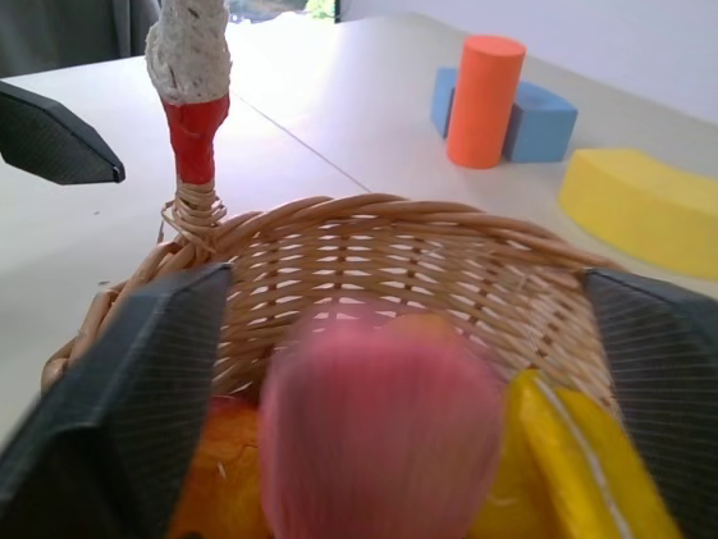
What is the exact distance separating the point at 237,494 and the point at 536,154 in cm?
38.8

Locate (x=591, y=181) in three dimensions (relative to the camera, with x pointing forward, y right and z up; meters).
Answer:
(0.358, 0.166, 0.063)

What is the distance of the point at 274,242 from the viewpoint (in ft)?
0.662

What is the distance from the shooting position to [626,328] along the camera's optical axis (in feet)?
0.285

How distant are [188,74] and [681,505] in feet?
0.439

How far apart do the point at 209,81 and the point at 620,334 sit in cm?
11.3

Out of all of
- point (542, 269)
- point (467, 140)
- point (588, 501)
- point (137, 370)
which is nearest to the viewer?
point (137, 370)

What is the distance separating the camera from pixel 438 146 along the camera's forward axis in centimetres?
46.1

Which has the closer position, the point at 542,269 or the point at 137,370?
the point at 137,370

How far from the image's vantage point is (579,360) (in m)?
0.213

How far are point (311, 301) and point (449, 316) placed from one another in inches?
2.57

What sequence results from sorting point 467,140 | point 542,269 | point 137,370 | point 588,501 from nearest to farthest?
point 137,370, point 588,501, point 542,269, point 467,140

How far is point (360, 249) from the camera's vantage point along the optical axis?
0.727 ft

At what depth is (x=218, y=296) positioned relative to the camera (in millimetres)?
99

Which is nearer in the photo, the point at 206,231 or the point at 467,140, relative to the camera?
the point at 206,231

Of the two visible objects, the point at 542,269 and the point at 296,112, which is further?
the point at 296,112

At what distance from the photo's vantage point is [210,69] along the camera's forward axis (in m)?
0.129

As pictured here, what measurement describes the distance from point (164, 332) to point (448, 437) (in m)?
0.067

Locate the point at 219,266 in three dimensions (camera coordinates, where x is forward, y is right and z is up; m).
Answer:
(0.105, -0.029, 0.001)

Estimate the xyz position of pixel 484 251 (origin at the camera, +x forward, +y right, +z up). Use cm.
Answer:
(22.1, 5.5, 0.8)

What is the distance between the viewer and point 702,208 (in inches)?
12.70

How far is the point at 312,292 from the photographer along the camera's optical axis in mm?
224

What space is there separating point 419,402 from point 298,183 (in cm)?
32.2
